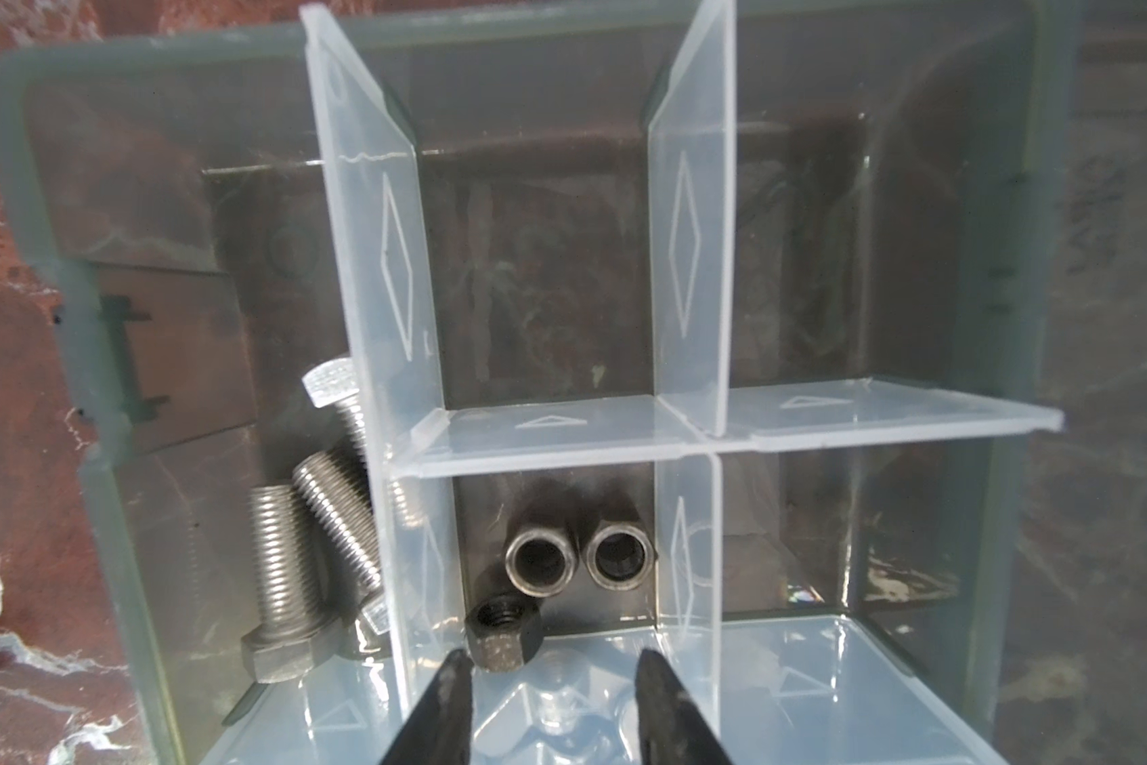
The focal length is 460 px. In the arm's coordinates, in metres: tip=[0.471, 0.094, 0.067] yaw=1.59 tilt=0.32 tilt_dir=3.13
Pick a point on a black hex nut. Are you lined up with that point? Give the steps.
Black hex nut: pixel (502, 633)
Going straight down, the gripper lands at: (554, 572)
Gap right in the picture ~ -0.014 m
Gap up in the picture ~ -0.015 m
Picture right, in the arm's axes = (cos(yaw), sin(yaw)) = (cos(1.59), sin(1.59)) = (-0.019, 1.000)
Picture up, in the arm's axes = (-sin(yaw), cos(yaw)) = (-1.000, -0.019)
Move = gap right * picture right + gap up * picture up = -0.014 * (-0.019, 1.000) + (-0.015) * (-1.000, -0.019) = (0.015, -0.014) m
Target = tip + move = (0.471, 0.094) + (0.015, -0.014) = (0.486, 0.080) m
Length of the move = sqrt(0.015**2 + (-0.014)**2) = 0.021 m
Lined up (within 0.02 m)? 0.021 >= 0.02, so no
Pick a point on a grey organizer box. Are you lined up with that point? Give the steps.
Grey organizer box: pixel (104, 493)
Going straight down, the gripper lands at: (554, 572)
Gap right in the picture ~ -0.095 m
Gap up in the picture ~ 0.033 m
Picture right, in the arm's axes = (cos(yaw), sin(yaw)) = (cos(1.59), sin(1.59)) = (-0.019, 1.000)
Picture up, in the arm's axes = (-sin(yaw), cos(yaw)) = (-1.000, -0.019)
Move = gap right * picture right + gap up * picture up = -0.095 * (-0.019, 1.000) + 0.033 * (-1.000, -0.019) = (-0.031, -0.096) m
Target = tip + move = (0.471, 0.094) + (-0.031, -0.096) = (0.440, -0.002) m
Length of the move = sqrt((-0.031)**2 + (-0.096)**2) = 0.101 m
Lined up (within 0.02 m)? 0.101 >= 0.02, so no
